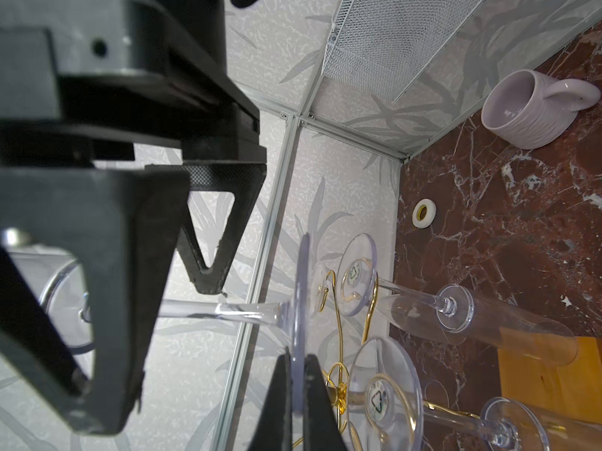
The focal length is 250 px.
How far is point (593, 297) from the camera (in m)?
0.326
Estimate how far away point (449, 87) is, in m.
0.641
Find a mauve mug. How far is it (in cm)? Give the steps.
Pixel: (531, 107)
Opposite edges: (511, 74), (563, 132)
Span in pixels = sqrt((563 - 511)**2 + (132 - 74)**2) = 78 px
Physical span ~ 11.9 cm
Distance = focal length * physical span / span in pixels = 250 * 11.9 / 78 = 38.1 cm
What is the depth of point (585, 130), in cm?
37.8
